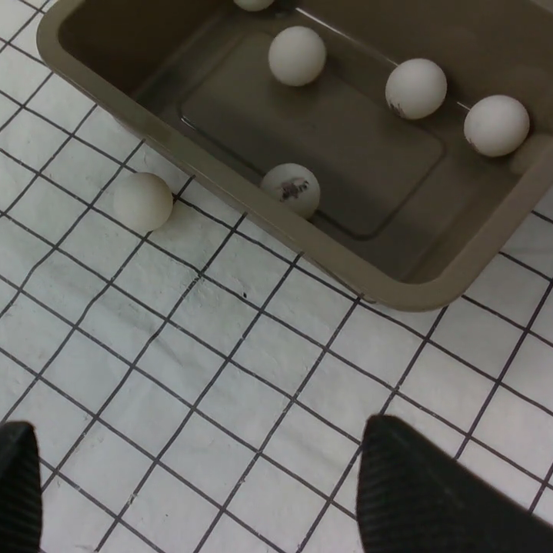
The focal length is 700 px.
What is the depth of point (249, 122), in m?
0.510
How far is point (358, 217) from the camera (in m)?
0.476
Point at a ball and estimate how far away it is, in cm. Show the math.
Pixel: (298, 51)
Edge pixels: (268, 56), (326, 56)
Size in the image = 326 - 268 = 58 px
True size ≈ 4.2 cm
Distance from the camera = focal length * true size / size in the image = 700 * 4.2 / 58 = 50.7 cm
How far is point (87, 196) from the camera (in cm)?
49.3
